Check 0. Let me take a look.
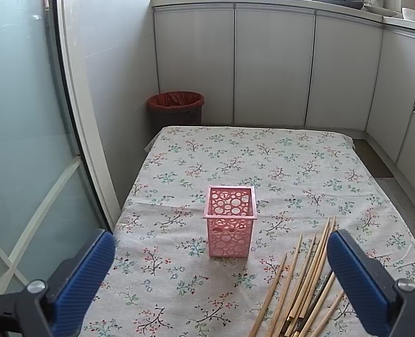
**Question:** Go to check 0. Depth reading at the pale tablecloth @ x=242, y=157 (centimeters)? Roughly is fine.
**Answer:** Estimated at 66 cm.

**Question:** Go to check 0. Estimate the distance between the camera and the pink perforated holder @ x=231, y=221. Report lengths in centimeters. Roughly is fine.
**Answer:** Looks like 36 cm.

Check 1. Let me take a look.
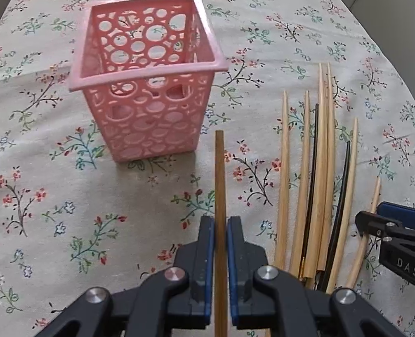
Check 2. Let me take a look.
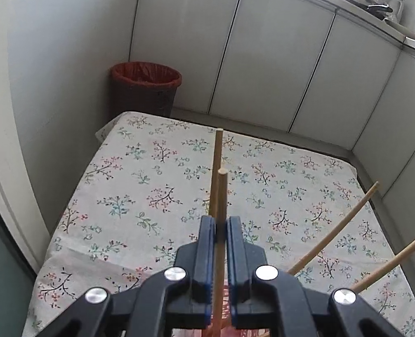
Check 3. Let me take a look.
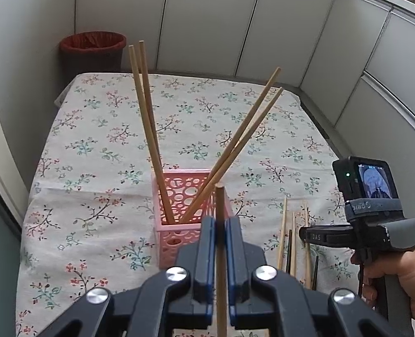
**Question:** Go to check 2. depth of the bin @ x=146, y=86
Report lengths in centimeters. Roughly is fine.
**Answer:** Maybe 75 cm.

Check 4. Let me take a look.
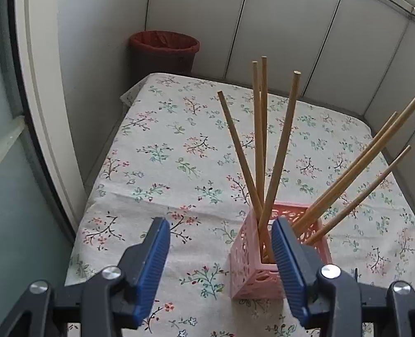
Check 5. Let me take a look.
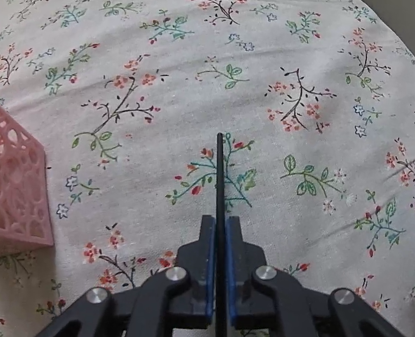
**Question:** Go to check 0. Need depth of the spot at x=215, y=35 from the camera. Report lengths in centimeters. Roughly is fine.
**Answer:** Somewhere near 110 cm.

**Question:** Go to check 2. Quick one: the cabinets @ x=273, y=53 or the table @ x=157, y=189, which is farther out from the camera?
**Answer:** My answer is the cabinets.

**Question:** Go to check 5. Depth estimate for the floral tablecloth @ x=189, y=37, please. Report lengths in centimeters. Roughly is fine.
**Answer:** 17 cm, roughly.

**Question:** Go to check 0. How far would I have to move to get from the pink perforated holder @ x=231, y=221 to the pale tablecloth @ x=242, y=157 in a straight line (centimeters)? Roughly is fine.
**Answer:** Looks like 32 cm.

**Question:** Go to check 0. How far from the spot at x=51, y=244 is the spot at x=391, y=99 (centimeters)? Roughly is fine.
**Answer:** I'd say 141 cm.

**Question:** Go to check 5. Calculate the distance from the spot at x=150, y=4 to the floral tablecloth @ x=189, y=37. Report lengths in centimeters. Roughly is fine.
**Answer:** Best guess: 6 cm.

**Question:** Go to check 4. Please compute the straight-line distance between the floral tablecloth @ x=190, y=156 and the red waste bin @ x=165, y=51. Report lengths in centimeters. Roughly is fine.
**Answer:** roughly 51 cm

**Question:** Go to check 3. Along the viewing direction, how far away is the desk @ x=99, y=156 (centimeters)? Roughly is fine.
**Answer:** Maybe 39 cm.

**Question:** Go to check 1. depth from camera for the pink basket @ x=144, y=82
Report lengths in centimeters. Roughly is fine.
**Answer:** 12 cm or so.

